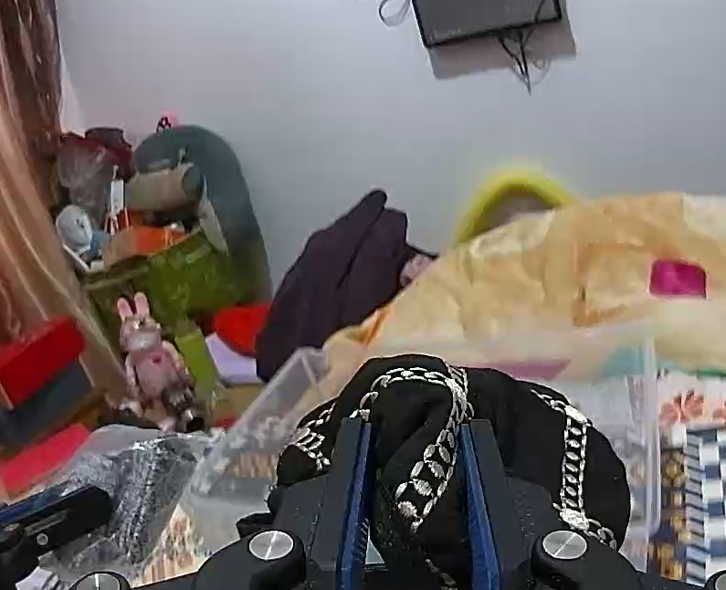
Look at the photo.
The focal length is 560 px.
Is there an orange blanket in this image?
Answer: yes
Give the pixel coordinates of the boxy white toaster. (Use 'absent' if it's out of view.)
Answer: absent
